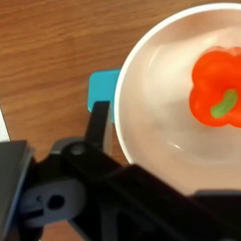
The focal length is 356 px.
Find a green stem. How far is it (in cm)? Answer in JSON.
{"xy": [224, 104], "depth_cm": 19.4}
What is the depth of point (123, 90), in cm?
22.0
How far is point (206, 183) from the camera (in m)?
0.238
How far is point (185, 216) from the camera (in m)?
0.078
